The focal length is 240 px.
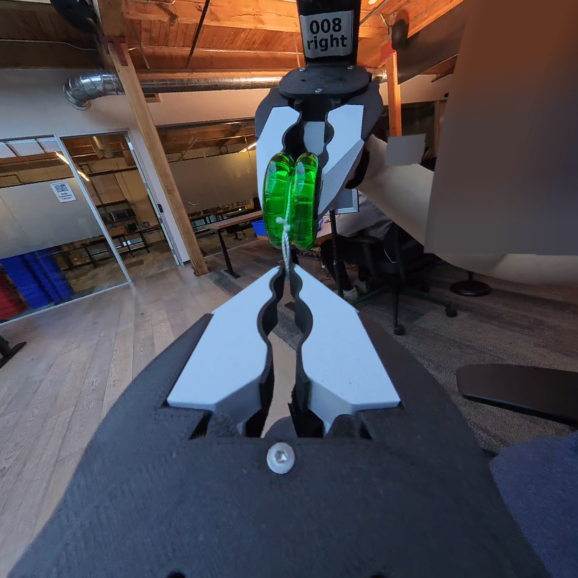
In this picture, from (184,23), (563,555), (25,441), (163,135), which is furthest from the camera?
(163,135)

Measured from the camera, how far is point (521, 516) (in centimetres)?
18.4

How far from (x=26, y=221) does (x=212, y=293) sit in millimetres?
3269

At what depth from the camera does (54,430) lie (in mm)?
1410

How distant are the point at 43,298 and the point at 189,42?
5.007m

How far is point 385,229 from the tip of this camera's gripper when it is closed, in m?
1.421

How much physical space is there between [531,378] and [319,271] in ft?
8.535

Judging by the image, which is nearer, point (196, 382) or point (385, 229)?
point (196, 382)

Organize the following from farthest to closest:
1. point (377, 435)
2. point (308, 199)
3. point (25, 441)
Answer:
point (25, 441), point (308, 199), point (377, 435)

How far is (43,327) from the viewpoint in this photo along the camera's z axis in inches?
125.30

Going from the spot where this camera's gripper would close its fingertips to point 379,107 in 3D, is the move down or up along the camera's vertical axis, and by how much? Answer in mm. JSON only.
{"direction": "up", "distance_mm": 117}

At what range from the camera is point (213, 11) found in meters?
3.154

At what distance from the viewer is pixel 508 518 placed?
0.148ft

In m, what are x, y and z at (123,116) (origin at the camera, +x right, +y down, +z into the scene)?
(-2.655, -2.761, 3.892)

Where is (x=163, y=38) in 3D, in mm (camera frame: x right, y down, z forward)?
(-1913, -3838, 3709)

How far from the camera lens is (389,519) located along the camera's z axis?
4.2 centimetres

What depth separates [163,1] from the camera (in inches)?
113.68

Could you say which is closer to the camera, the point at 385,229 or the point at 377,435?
the point at 377,435

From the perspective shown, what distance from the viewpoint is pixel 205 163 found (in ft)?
15.466

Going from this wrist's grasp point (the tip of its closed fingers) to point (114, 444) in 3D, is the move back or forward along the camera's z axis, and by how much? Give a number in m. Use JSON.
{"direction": "back", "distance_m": 0.097}

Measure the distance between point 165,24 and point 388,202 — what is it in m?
5.203

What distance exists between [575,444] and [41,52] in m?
5.813

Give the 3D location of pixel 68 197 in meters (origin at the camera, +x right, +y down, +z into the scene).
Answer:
(-3.483, -1.446, 3.826)

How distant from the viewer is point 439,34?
4044mm

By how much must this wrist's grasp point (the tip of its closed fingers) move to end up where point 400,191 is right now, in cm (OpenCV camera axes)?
(13.1, -10.0, 13.1)

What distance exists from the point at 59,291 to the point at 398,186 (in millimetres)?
5801

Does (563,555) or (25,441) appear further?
(25,441)
